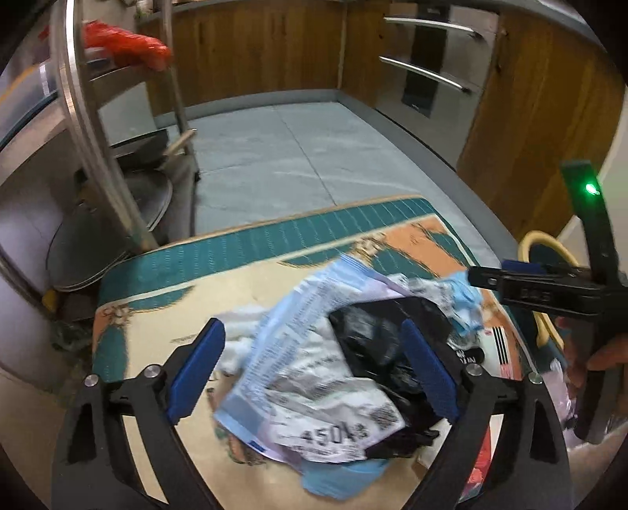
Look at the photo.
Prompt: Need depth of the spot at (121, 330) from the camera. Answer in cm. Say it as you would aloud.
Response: twenty centimetres

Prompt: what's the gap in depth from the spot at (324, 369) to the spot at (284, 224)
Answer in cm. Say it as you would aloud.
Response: eighteen centimetres

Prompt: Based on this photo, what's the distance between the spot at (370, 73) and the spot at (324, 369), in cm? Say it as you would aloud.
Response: one hundred thirty-three centimetres

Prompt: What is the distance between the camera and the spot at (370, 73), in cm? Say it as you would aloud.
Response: ninety-five centimetres

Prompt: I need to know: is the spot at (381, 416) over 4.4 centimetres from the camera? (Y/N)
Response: Y

